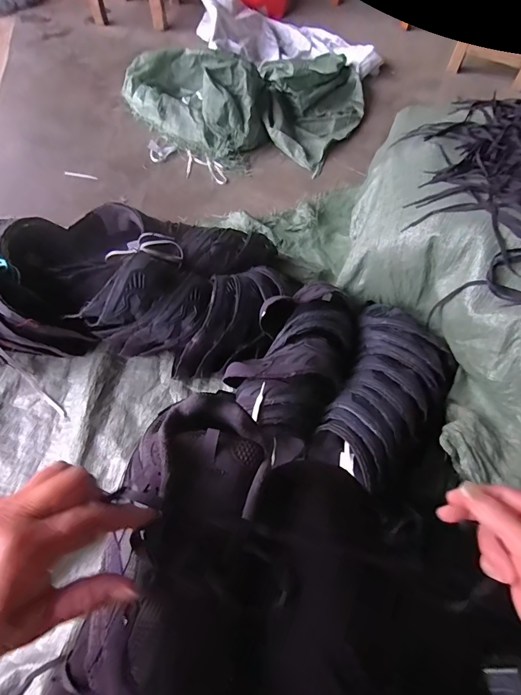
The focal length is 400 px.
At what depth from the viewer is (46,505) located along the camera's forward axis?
235 mm

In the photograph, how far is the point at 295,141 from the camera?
124.7 centimetres

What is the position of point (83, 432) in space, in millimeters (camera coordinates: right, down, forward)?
(-350, 169, 784)

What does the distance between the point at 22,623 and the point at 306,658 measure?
205 millimetres

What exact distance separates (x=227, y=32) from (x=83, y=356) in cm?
133.7

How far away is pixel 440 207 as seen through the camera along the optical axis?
0.704m

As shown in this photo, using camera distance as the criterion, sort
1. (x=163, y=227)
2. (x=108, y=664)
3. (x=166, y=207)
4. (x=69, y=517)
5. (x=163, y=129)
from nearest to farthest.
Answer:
(x=69, y=517), (x=108, y=664), (x=163, y=227), (x=166, y=207), (x=163, y=129)

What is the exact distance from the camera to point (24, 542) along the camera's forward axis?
0.699 feet

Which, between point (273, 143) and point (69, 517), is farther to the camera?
point (273, 143)

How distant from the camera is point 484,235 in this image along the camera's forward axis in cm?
64.7

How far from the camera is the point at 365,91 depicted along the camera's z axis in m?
1.386

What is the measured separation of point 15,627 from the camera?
0.212 metres

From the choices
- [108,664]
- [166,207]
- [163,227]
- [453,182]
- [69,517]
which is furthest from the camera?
[166,207]

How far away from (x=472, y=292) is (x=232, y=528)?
1.848 feet

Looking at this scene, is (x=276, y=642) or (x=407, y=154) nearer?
(x=276, y=642)

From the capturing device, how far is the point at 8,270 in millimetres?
785

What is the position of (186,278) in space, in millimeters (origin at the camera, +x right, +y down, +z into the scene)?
(-142, -132, 754)

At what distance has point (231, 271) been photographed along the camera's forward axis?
85.5 centimetres

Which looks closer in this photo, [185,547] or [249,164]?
[185,547]

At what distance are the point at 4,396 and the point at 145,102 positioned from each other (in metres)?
1.038

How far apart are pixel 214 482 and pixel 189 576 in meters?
0.067

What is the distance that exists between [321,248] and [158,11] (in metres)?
1.426

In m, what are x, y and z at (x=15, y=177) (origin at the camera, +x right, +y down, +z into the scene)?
(-0.836, -0.581, 1.350)
